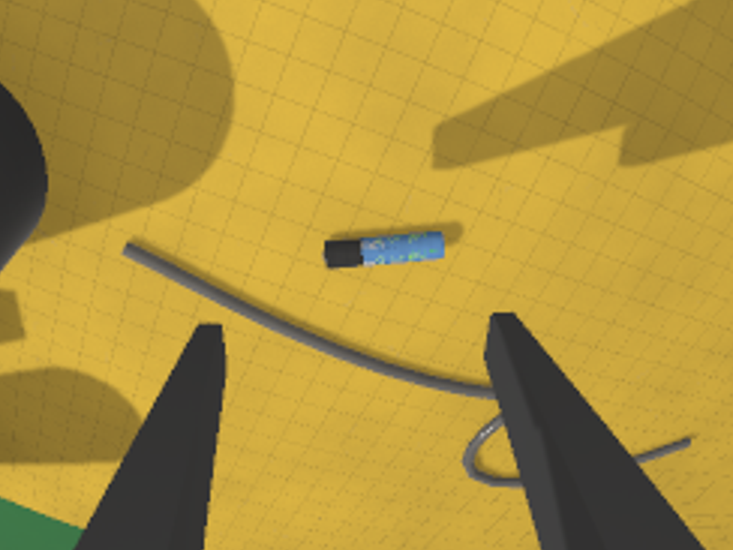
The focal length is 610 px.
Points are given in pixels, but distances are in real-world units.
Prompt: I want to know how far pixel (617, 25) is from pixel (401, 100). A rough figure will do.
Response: Roughly 83 millimetres

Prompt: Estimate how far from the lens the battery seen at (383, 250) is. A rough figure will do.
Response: Roughly 221 millimetres

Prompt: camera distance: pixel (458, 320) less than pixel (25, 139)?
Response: No

